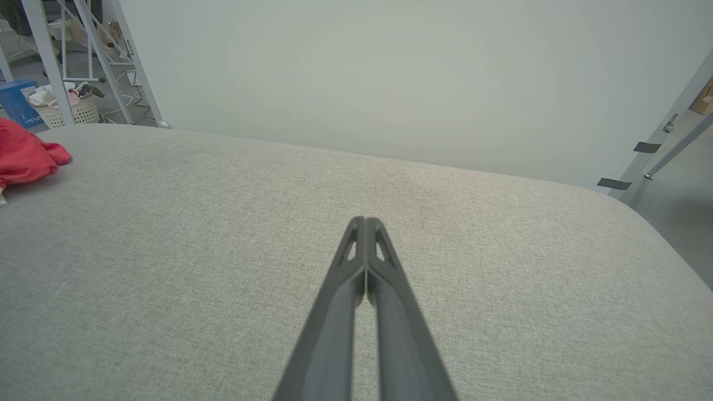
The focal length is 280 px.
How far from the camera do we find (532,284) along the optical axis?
26.1 centimetres

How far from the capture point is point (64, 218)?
0.289 meters

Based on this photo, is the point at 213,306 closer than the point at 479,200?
Yes

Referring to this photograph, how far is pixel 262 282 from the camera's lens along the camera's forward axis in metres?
0.242

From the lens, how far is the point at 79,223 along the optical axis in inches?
11.20

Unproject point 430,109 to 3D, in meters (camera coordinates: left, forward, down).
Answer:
(-0.161, 0.583, -0.192)

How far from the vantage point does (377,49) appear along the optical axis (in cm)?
53.5

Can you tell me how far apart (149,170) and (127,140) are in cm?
13.8

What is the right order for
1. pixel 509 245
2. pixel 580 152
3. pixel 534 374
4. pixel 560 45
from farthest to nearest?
pixel 580 152 > pixel 560 45 > pixel 509 245 > pixel 534 374

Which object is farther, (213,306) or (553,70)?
(553,70)

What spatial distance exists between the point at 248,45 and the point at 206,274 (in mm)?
542

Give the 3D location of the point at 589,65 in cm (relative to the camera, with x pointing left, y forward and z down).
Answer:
(-41.5, 46.8, -23.8)

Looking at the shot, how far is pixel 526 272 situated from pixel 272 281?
248 millimetres

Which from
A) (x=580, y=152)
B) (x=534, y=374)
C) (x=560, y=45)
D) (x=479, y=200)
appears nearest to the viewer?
(x=534, y=374)

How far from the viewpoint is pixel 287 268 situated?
254mm

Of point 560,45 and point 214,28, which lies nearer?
point 560,45

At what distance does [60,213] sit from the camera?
29.4 cm

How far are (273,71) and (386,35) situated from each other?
26.3 cm

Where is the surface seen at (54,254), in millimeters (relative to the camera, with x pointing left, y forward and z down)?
(294, 252, 53)

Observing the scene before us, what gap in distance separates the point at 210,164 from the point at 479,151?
1.770 feet

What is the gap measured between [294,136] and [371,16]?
1.081ft

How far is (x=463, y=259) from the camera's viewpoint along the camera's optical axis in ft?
0.910

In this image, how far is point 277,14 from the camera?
537 mm
